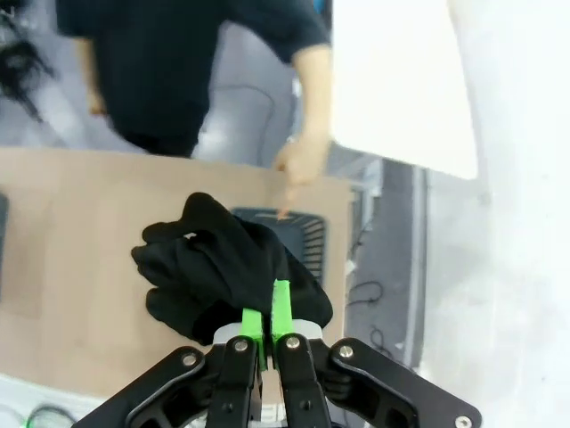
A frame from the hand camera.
> So how much further back is the point at [47, 39] than the point at [47, 214], then (millimeters)? Roughly is fine. Use a full sentence.
The distance from the camera to the point at [47, 39] minus the distance to the point at [47, 214] comes out to 810 millimeters.
> How far is the point at [47, 214] from the point at [484, 152] (millimeters)? Roughly is fine. Use a full sentence.
The vector from the point at [47, 214] to the point at [484, 152] has a length of 1892 millimeters.
> Depth estimate for the point at [93, 303], please. Use millimeters. Roughly is fine. Use a full sentence.
The camera is separated from the point at [93, 303] by 653 millimeters.
> how far between the point at [142, 51] and the point at [113, 201]
Use millimeters. Roughly is fine. Use a full sentence.
Taking depth into account, the point at [142, 51] and the point at [113, 201] are 353 millimeters apart.
> Compute the norm of the vector from the point at [47, 39] to the point at [93, 303]. Use millimeters. Roughly is fine. Use a full sentence.
The point at [47, 39] and the point at [93, 303] are 1953 millimeters apart.
> How far away does the point at [484, 152] sit from the point where this was shot (millimeters)? Roughly is fine. Use a full sentence.
Judging by eye, the point at [484, 152] is 1490 millimeters from the camera.
